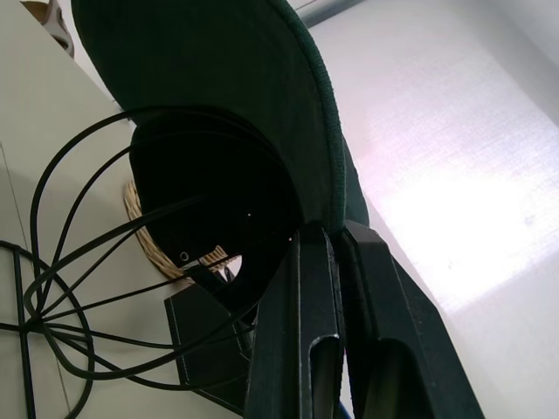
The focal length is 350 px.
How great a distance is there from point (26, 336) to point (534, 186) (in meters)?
0.878

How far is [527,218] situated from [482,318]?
0.756 ft

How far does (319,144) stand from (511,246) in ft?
2.529

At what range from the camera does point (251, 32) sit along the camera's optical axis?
0.101 m

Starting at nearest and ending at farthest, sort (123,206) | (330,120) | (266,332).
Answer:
(266,332) < (330,120) < (123,206)

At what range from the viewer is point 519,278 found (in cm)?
67.5

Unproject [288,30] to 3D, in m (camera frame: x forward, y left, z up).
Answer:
(0.085, -0.003, 0.044)

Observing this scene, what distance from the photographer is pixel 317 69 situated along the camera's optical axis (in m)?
0.082

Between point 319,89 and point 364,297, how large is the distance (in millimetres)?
49

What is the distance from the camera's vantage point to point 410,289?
0.217ft

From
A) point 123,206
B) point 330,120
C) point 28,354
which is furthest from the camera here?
point 123,206

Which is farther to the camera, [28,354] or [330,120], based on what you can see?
[28,354]

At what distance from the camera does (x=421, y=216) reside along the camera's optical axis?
74.0 cm

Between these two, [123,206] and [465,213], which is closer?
[123,206]

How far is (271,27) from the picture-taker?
0.092 m

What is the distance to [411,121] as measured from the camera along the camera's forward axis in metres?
0.798

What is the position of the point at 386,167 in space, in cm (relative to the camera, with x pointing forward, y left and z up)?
(77.9, -24.8, 9.4)

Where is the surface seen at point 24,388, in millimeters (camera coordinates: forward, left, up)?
(202, 150, -106)

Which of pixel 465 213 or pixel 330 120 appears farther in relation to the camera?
pixel 465 213

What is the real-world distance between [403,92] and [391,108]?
5.2cm

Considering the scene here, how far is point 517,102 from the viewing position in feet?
2.543

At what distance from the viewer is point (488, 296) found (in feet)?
2.207

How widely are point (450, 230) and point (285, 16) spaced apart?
74.0 cm
